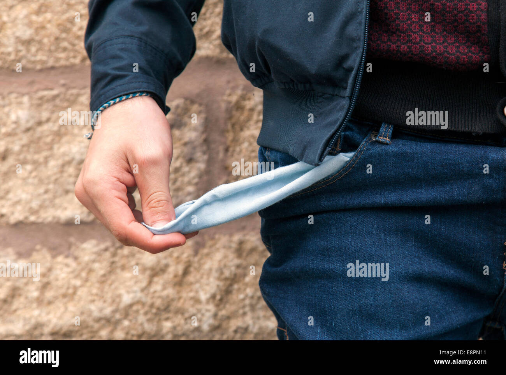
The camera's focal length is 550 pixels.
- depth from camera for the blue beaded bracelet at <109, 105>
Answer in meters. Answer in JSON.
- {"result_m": 0.562}
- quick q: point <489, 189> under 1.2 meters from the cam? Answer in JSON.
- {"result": true}
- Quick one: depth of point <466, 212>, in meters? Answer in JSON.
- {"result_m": 0.545}
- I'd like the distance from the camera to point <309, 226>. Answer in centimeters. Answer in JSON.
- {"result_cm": 57.1}
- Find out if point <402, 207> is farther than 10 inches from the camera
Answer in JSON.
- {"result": true}
